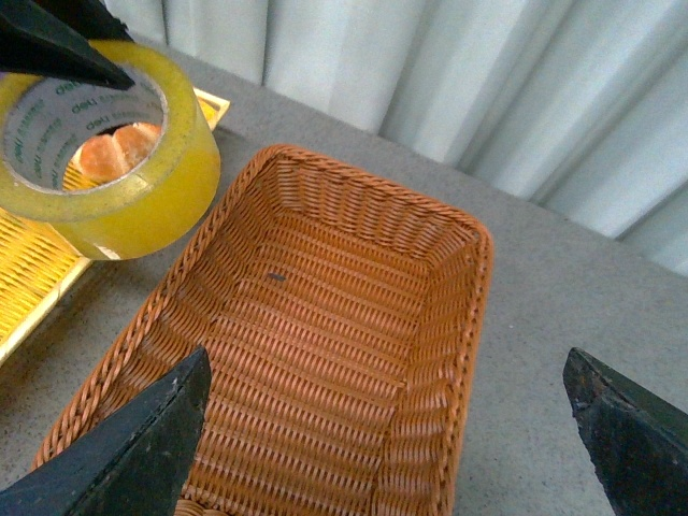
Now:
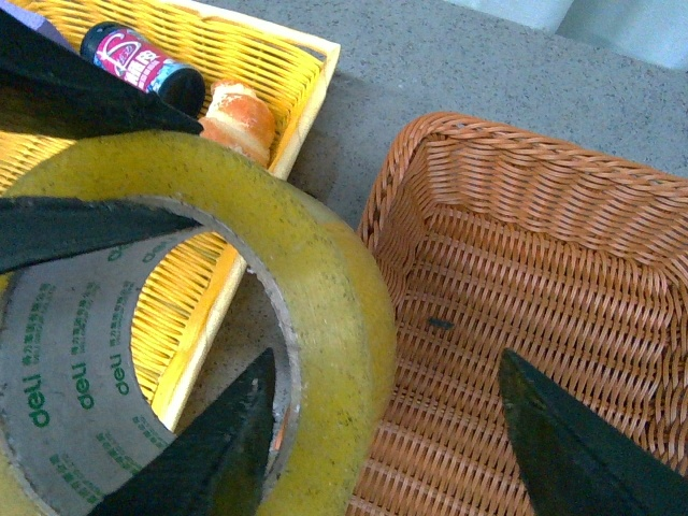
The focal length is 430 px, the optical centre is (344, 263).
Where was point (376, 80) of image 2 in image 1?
[255, 139]
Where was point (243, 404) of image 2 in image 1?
on the gripper
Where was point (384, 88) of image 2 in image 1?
[259, 144]
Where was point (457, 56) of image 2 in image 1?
[311, 135]
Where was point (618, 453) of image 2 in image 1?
on the gripper
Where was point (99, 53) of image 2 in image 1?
hidden
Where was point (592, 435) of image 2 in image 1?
on the gripper
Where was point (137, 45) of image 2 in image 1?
hidden
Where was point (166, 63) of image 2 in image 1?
hidden
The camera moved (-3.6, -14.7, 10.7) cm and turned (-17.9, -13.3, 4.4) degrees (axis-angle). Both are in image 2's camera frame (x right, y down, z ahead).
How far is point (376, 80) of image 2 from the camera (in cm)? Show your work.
Match in image 1: (255, 139)
Lens distortion: small
Without the rotation = (255, 139) rotated by (17.9, 13.3, -4.4) degrees = (335, -17)
Disparity in y = -17 - 80 = -97 px
Pixels from centre = -17 - 263 = -280 px
Depth = (focal length * move down - pixels from centre * move ahead) / disparity = (430 * (-14.7) - (-280) * 10.7) / (-97) = (-6321 - (-2996)) / (-97) = -3325 / (-97) = 34.3 cm
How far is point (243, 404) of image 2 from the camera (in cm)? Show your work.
Match in image 1: it moves with the camera, so can't triangulate
Estimated depth ~ 7.8 cm
